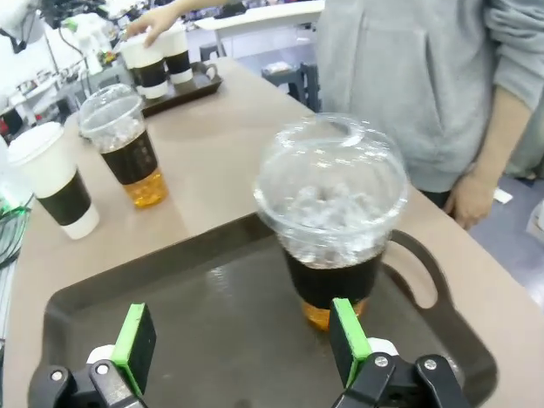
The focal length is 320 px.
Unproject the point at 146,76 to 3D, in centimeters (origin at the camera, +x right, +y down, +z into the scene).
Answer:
(-31.0, -31.8, 69.8)

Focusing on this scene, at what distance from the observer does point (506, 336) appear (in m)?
0.219

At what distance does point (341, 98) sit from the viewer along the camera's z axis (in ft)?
1.747

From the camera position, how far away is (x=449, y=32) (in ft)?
1.111

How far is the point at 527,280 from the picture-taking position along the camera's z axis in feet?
3.625

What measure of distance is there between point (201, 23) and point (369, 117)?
1896 mm

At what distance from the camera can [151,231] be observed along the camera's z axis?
1.310ft

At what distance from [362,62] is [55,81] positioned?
2.587 m

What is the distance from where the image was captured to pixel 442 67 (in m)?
0.371

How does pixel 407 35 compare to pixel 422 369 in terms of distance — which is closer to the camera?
pixel 422 369

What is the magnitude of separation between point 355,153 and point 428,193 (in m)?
0.437

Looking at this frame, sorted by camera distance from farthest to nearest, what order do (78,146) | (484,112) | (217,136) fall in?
(78,146) > (217,136) > (484,112)

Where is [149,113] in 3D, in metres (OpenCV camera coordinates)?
(-0.294, -0.218, 0.700)

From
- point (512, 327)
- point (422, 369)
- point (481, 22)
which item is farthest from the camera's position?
point (481, 22)

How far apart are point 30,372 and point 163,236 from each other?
0.828 ft

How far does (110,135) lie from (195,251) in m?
0.177

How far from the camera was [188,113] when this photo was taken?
2.208ft

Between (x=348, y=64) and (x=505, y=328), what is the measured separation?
17.44 inches

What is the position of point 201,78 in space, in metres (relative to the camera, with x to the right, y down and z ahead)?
(-0.200, -0.357, 0.837)

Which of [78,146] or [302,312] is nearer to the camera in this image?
[302,312]

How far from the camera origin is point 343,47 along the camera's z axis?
0.469 metres

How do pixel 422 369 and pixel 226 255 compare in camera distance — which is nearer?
pixel 422 369

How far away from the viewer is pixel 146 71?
68.9 centimetres
